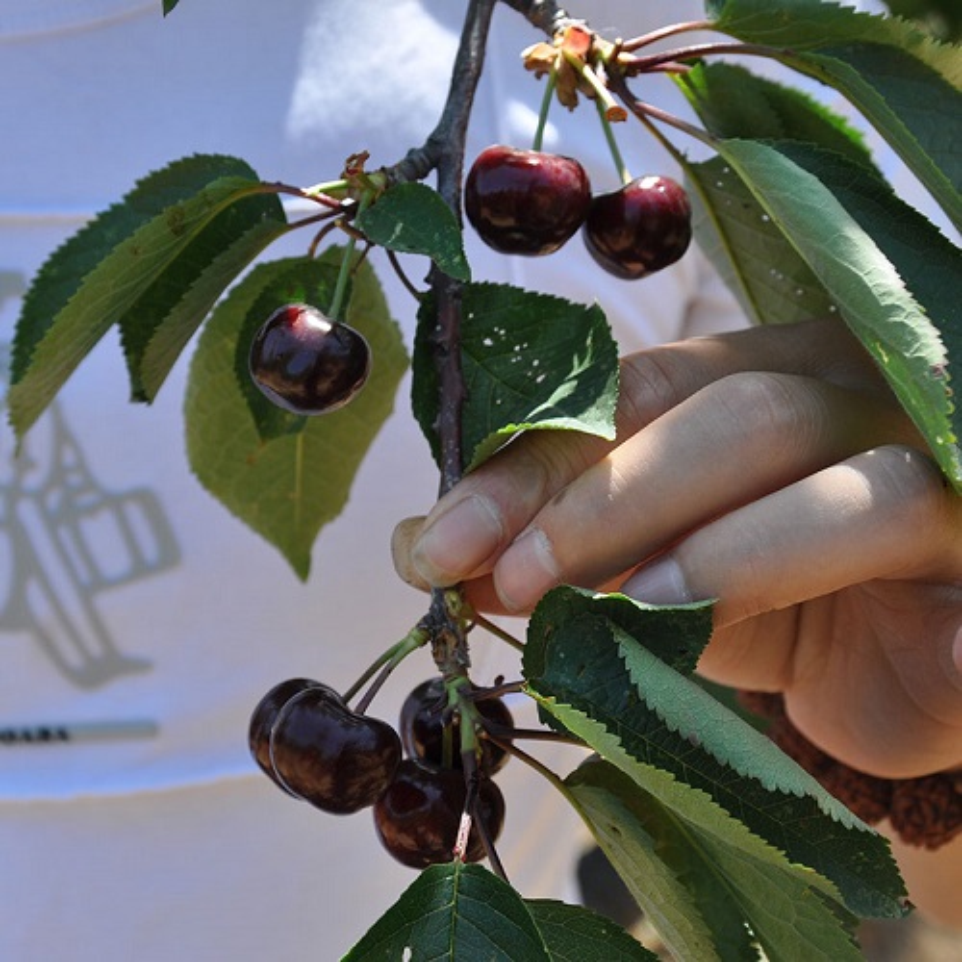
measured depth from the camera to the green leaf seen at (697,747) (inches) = 14
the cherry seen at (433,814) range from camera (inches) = 15
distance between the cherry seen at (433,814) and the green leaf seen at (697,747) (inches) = 2
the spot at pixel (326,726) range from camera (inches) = 15
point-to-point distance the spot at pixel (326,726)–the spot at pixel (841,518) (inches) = 4
